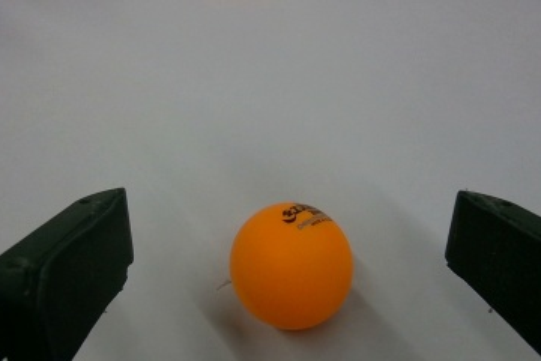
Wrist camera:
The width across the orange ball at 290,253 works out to 36 millimetres.
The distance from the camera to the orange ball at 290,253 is 88 millimetres.
